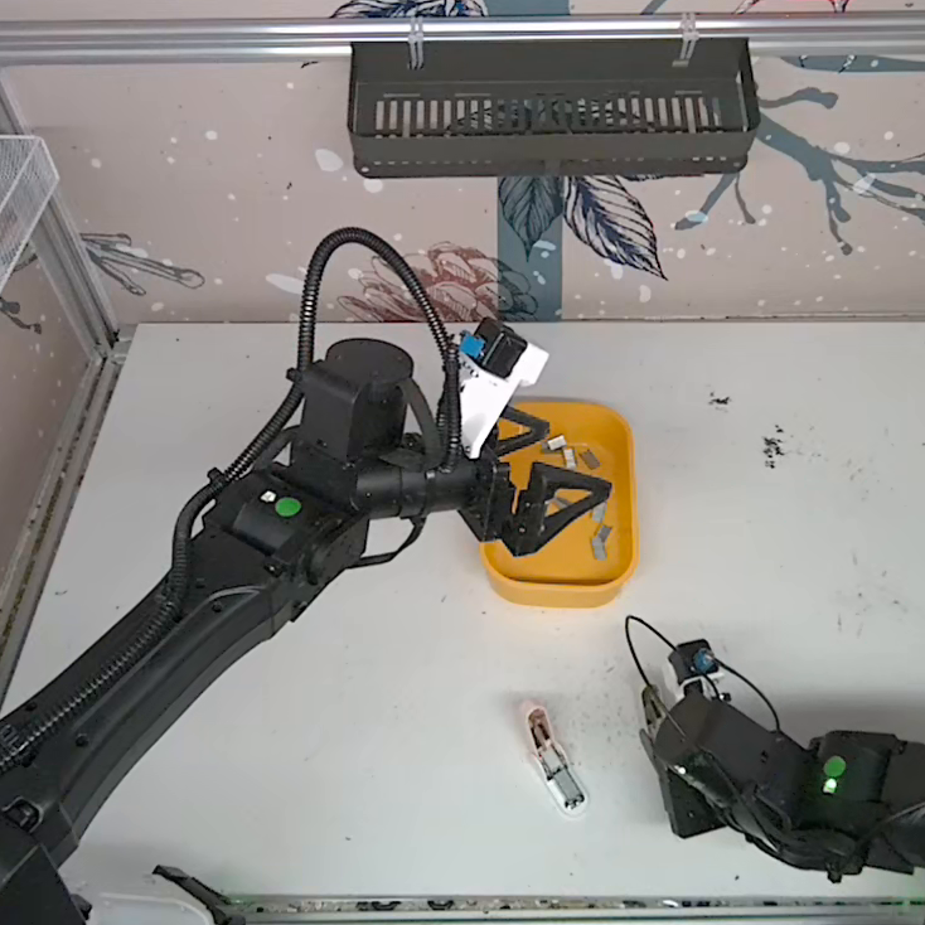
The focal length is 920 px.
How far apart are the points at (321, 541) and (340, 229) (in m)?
0.195
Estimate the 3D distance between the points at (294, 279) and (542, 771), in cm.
70.9
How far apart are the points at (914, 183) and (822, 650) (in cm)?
57.5
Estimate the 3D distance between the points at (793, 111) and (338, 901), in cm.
93.8
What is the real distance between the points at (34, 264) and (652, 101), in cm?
76.5
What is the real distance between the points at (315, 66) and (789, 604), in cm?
77.2
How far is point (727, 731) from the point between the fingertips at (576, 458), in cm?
22.5
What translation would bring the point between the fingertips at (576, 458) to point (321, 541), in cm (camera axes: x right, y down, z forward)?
-16.8, 4.0, -16.4
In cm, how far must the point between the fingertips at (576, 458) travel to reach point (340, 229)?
26.1
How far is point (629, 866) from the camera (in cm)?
81.4
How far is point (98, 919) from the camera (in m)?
0.510
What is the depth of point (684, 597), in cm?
97.6
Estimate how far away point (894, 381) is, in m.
1.172
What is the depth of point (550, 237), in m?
1.178
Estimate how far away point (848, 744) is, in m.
0.617
